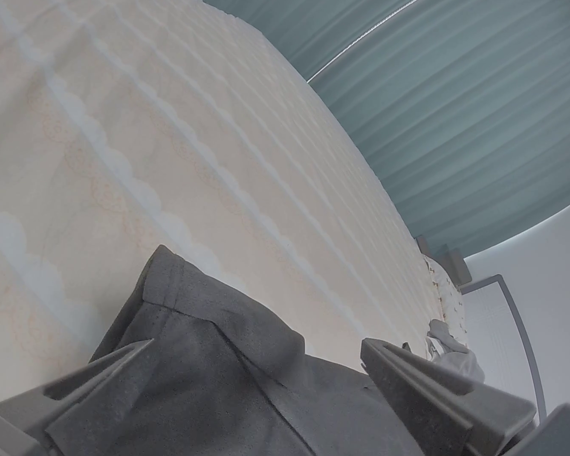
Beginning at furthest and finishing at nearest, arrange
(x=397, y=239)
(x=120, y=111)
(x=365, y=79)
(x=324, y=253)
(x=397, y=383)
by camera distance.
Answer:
(x=365, y=79)
(x=397, y=239)
(x=324, y=253)
(x=120, y=111)
(x=397, y=383)

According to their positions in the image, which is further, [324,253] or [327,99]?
[327,99]

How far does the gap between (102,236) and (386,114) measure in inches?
58.26

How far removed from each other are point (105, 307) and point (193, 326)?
0.153ft

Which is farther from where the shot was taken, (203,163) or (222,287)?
(203,163)

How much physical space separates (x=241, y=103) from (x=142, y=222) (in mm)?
244

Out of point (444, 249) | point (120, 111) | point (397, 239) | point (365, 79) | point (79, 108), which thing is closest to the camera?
point (79, 108)

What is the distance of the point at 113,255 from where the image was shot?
94 millimetres

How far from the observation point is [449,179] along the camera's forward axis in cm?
131.0

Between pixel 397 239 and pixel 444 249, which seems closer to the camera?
pixel 397 239

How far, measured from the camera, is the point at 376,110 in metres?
1.203

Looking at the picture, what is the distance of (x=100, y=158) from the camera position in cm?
10.6

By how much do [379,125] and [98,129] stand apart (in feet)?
4.745

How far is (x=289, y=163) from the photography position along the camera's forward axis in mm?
309

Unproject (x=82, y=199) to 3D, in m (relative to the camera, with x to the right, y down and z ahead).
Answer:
(-0.108, -0.017, 0.090)

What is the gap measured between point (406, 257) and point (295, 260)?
0.672 meters

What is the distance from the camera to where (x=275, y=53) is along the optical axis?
76.4 centimetres

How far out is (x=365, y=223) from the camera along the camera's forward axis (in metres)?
0.478

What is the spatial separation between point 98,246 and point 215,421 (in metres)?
0.111

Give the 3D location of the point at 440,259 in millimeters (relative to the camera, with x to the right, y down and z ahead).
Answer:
(1290, 244, 1638)

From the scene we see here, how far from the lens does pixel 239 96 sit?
0.958ft

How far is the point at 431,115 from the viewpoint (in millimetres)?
1132

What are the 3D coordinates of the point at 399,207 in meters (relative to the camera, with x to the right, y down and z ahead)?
(0.824, -0.151, 1.523)
